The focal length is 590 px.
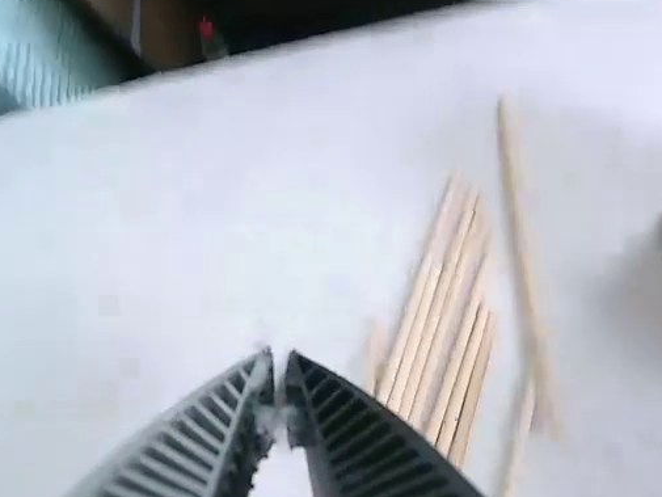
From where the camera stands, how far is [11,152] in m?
0.347

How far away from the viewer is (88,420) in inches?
11.85

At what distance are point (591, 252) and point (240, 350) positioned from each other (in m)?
0.181

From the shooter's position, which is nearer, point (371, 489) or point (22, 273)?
point (371, 489)

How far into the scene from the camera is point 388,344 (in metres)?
0.297

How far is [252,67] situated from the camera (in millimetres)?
350

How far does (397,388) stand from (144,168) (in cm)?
18.8

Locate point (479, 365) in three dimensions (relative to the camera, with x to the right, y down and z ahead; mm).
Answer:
(71, 56, 290)

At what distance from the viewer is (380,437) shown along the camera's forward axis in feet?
0.331

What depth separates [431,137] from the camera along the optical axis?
12.97 inches

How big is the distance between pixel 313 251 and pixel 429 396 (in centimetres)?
9.3

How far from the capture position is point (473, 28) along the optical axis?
0.344 m

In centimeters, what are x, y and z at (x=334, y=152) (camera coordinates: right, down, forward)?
(0.2, -5.3, 33.2)

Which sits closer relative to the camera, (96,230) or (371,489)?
(371,489)

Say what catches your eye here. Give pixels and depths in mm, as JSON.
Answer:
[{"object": "single chopstick", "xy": [525, 255], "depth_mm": 304}]

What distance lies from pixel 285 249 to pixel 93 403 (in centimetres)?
12.7

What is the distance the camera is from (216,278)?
31.6cm
